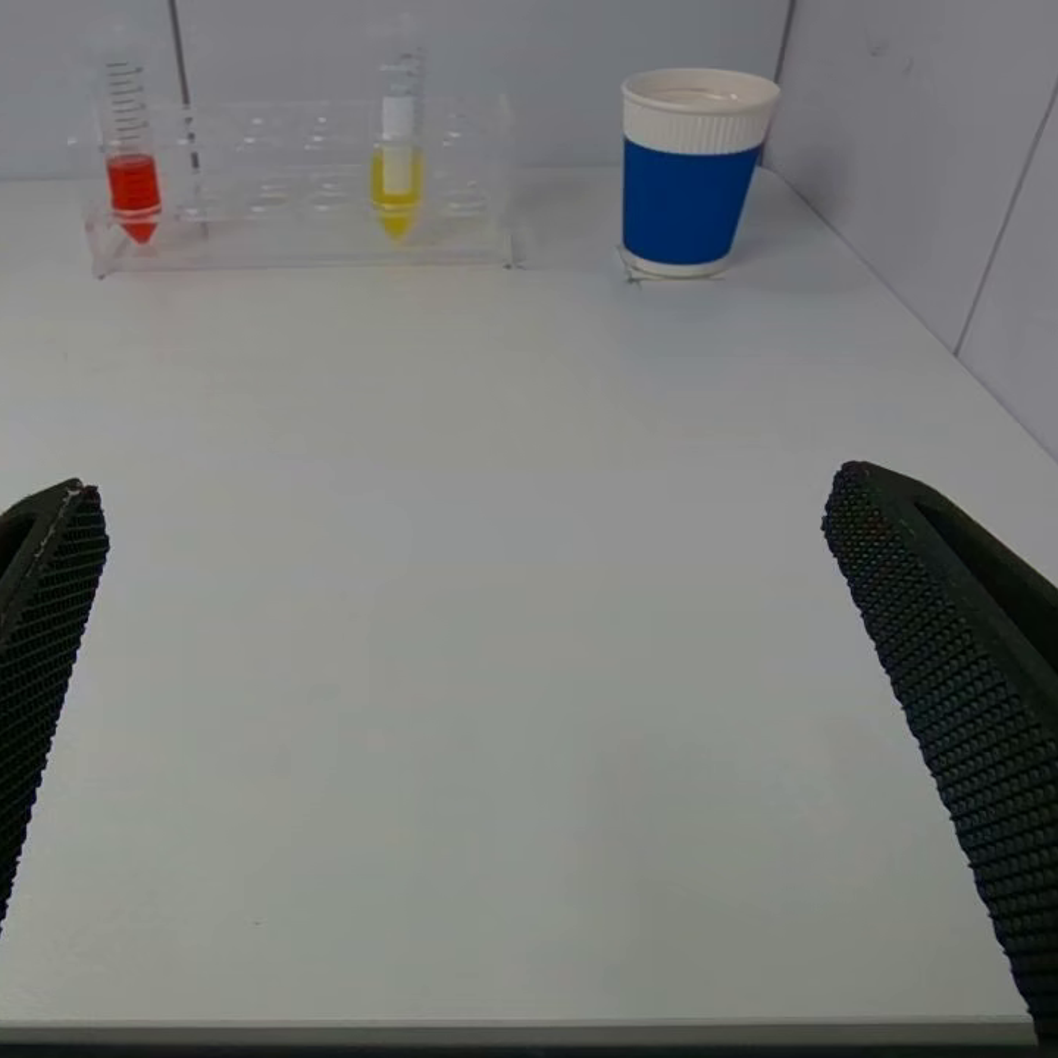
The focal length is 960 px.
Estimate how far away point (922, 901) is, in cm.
23.0
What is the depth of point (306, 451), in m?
0.39
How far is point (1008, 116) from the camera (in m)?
0.40
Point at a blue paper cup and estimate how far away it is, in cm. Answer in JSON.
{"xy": [695, 119], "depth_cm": 45.6}
